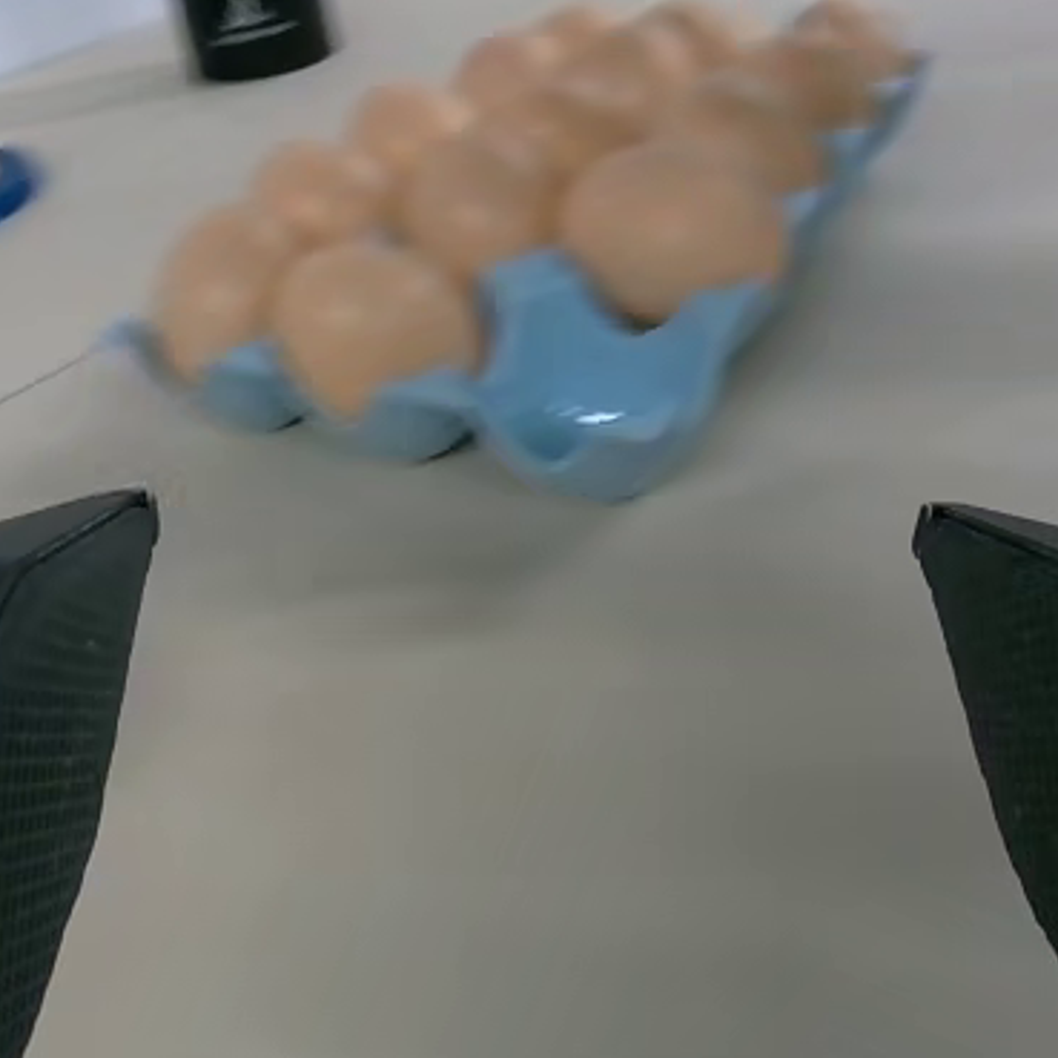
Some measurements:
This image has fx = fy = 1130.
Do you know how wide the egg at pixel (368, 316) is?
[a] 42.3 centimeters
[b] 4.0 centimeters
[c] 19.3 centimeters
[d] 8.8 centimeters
[b]
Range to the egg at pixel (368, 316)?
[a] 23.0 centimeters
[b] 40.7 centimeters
[a]
